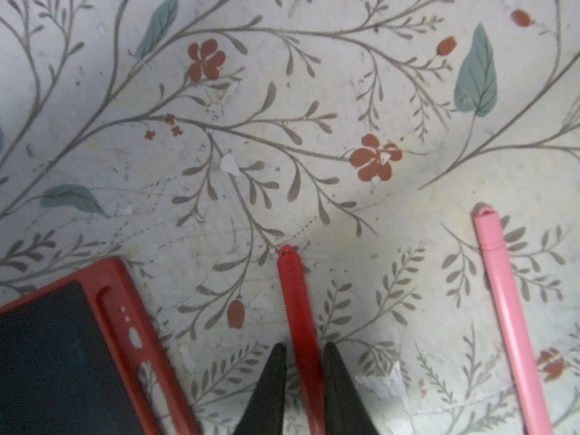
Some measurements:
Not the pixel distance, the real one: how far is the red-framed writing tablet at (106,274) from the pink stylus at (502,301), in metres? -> roughly 0.151 metres
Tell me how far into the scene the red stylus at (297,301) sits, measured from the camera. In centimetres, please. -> roughly 9.3 centimetres
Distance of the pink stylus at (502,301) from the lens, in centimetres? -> roughly 8.8 centimetres
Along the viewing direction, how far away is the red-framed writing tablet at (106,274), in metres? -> roughly 0.097 metres
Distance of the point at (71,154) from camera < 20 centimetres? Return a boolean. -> true
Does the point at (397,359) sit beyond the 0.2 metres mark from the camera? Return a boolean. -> false
